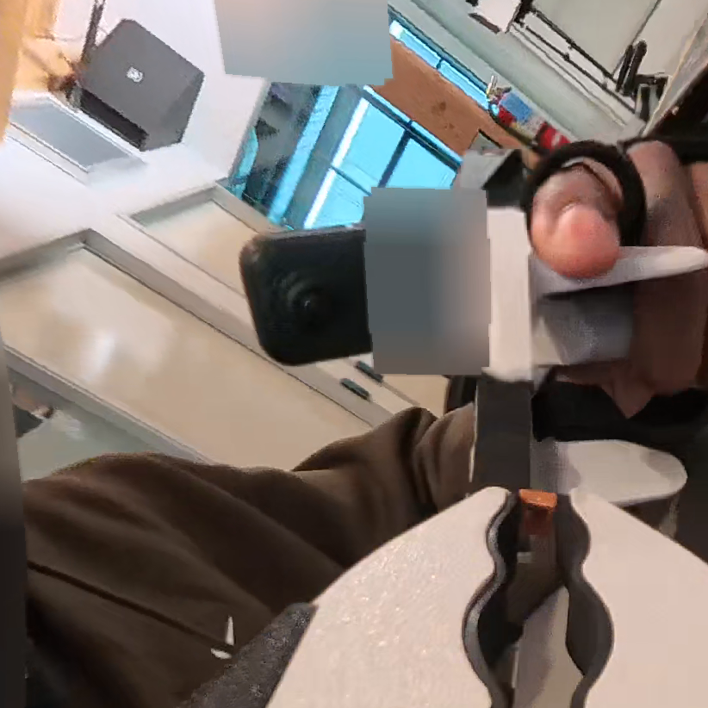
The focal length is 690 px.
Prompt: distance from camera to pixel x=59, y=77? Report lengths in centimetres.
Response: I'd say 461 cm.

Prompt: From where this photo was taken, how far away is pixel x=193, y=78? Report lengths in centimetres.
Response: Close to 459 cm.

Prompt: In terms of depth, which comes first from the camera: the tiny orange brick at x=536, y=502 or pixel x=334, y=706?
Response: Pixel x=334, y=706.

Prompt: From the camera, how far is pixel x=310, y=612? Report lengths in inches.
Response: Around 4 in.

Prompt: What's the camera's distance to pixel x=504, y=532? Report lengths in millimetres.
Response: Somewhere near 113 mm.

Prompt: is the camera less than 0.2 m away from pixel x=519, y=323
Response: Yes.

